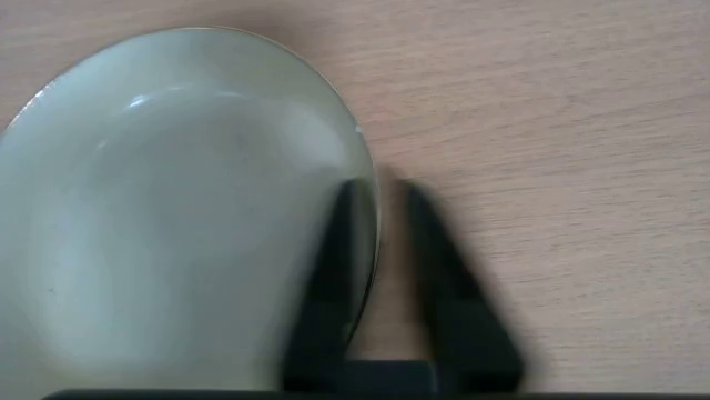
Along the viewing direction, how far away is the dish located at (178, 211)? -> 0.147 m.
For this image, determine the depth of the spot at (658, 288). -> 0.125 m.
Tell me the distance from the camera to the spot at (118, 26). -> 0.185 m.
Please compute the straight-line distance between the dish located at (178, 211) and the spot at (59, 297). -> 0.054 m.
Please tell me the depth of the spot at (269, 318) as seen from the camera. -> 0.138 m.
How far is the spot at (658, 288) to the spot at (221, 76)? -> 0.179 m.
